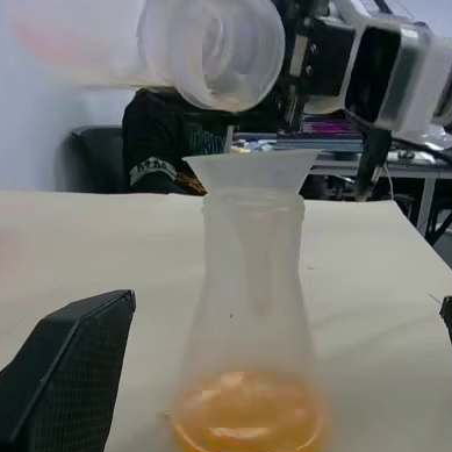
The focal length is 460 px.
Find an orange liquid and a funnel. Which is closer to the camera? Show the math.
Orange liquid: at (217, 427), depth ≈ 23.6 cm
Funnel: at (285, 171), depth ≈ 18.0 cm
Depths: 18.0 < 23.6
Answer: funnel
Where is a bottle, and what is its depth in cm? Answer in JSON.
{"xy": [209, 49], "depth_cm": 19.1}
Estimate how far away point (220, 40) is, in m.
0.190
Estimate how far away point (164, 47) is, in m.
0.191
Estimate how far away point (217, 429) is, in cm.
23.5
